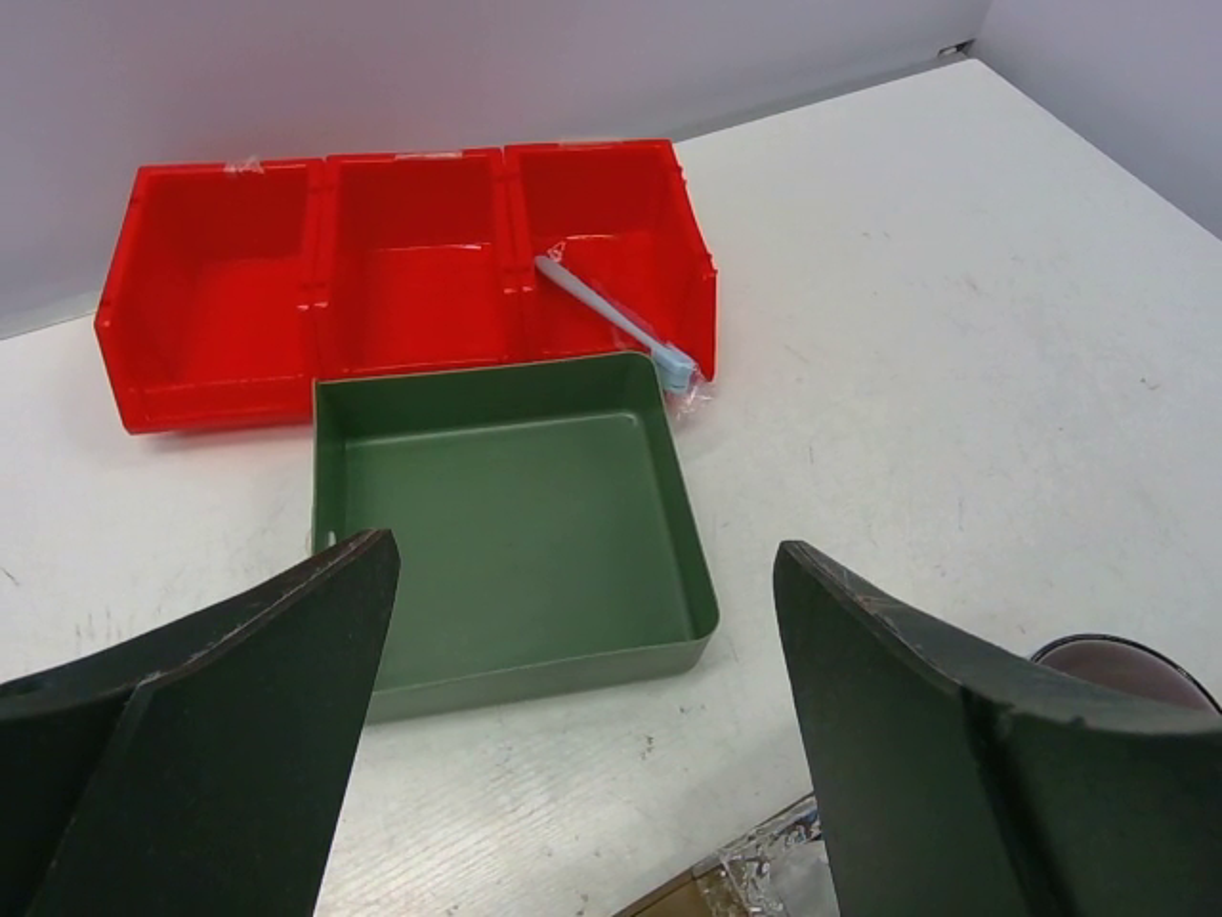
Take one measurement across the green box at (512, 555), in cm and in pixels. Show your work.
Actual size ~ 19.0 cm
Opposite edges: (484, 368), (533, 695)
Size in the image = sqrt((533 - 484)**2 + (695 - 368)**2) = 331 px
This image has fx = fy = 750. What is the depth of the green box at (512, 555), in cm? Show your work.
Distance from the camera = focal length * actual size / size in the image = 750 * 19.0 / 331 = 43.1 cm
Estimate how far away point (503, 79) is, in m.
0.584
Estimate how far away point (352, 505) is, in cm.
45.3
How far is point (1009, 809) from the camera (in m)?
0.061
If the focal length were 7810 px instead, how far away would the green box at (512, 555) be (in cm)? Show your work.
Distance from the camera = focal length * actual size / size in the image = 7810 * 19.0 / 331 = 448.3 cm
